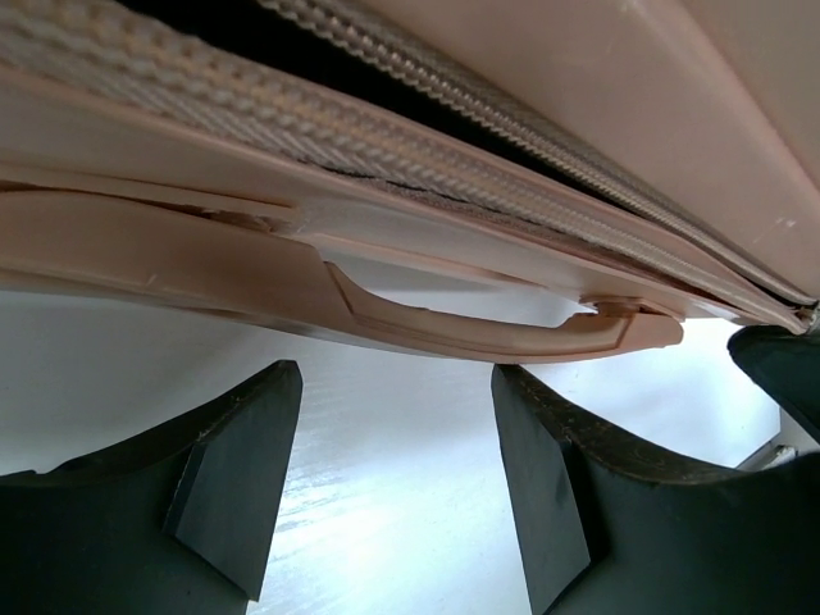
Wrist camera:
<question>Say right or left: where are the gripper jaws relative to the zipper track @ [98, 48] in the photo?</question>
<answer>right</answer>
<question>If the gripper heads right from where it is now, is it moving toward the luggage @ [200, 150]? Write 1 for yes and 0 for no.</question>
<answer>0</answer>
